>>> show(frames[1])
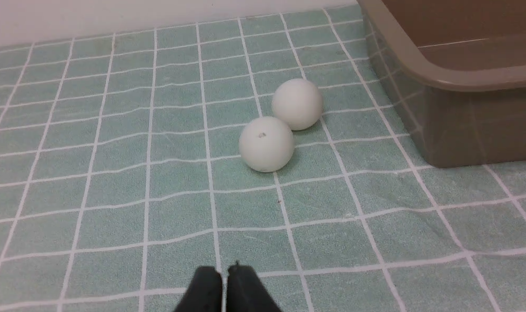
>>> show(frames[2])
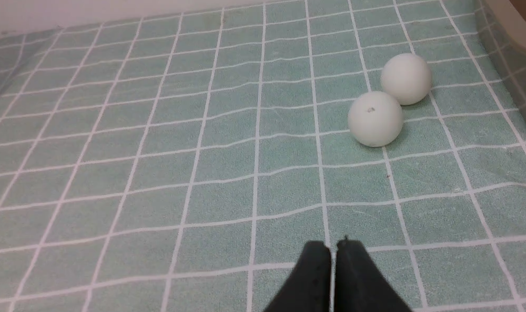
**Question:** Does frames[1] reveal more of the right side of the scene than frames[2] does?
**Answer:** Yes.

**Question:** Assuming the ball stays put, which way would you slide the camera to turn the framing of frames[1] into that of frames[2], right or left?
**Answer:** Left.

